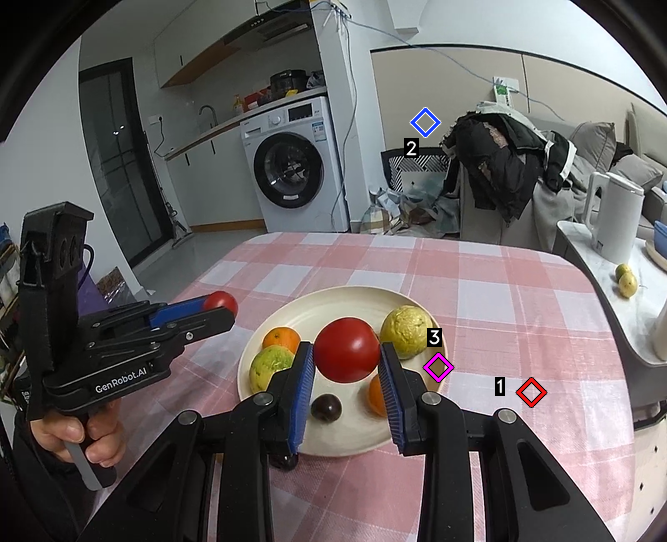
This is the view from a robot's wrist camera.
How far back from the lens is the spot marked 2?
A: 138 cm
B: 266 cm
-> A
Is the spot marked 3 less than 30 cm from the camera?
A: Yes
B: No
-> A
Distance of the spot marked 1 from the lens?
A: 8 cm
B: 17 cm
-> B
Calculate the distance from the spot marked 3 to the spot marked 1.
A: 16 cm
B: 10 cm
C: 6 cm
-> B
